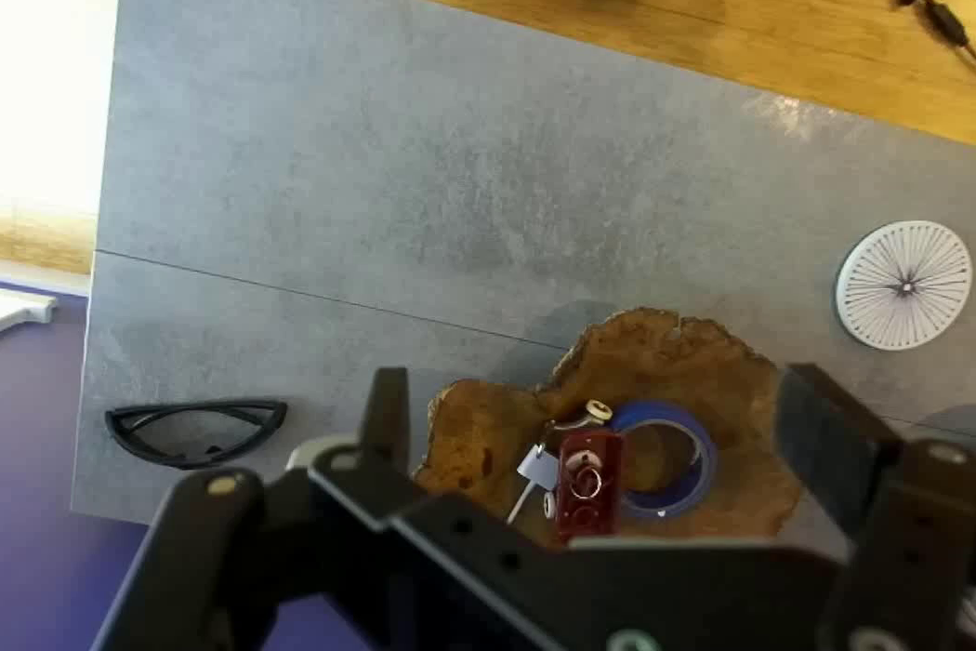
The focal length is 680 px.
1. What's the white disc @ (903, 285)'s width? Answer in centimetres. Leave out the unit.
10.7
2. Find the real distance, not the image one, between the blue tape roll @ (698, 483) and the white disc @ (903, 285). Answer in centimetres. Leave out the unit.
22.1
